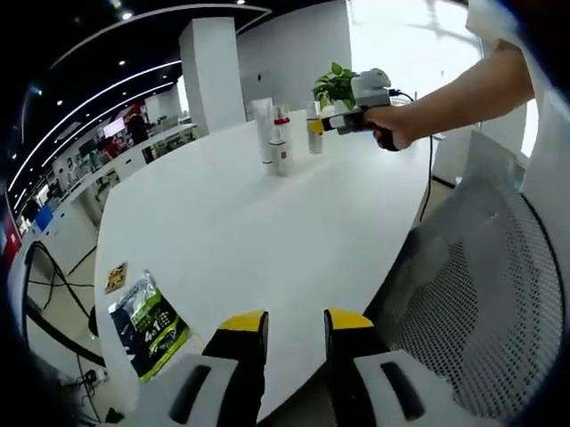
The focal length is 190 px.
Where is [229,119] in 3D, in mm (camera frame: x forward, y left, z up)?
(2508, 1024, 1677)

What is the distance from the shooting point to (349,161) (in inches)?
18.94

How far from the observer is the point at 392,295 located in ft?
0.655

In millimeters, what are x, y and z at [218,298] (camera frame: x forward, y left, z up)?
(211, 95, -92)

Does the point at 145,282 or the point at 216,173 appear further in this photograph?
the point at 216,173

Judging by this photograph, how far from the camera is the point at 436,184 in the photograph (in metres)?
1.660

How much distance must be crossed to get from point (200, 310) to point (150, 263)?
0.155 meters

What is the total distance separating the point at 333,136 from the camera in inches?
26.67

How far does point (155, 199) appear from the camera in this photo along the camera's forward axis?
0.429 metres

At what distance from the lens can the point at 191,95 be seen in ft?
6.822

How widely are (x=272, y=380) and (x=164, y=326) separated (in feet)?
0.493

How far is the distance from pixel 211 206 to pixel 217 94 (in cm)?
276.5

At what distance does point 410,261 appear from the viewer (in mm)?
227

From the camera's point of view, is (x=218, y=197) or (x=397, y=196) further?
(x=218, y=197)

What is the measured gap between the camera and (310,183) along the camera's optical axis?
1.306 ft

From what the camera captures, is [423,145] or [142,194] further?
[423,145]

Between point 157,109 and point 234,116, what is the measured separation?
3.600 meters
